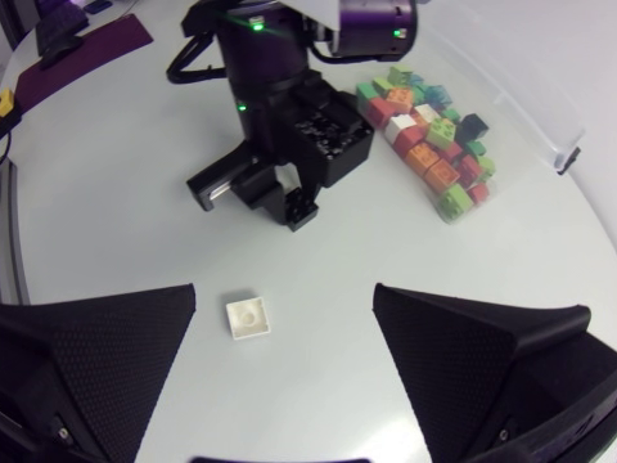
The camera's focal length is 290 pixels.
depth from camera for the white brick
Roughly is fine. 24 cm
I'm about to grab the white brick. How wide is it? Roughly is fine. 3 cm
